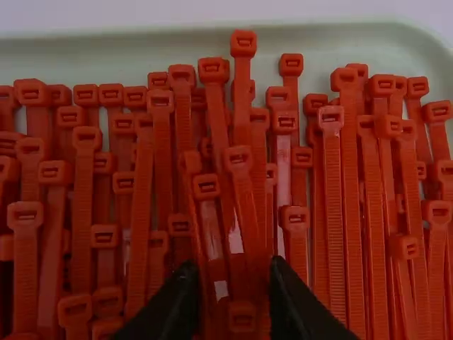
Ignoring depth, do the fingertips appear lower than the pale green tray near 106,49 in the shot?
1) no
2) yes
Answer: 2)
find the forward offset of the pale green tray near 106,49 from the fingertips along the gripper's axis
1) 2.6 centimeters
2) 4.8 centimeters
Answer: 2)
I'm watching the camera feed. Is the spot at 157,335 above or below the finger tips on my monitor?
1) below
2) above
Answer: 1)
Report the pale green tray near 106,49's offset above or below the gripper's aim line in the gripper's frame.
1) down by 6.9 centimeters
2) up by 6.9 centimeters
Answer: 2)
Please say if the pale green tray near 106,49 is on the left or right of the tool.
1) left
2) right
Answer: 1)
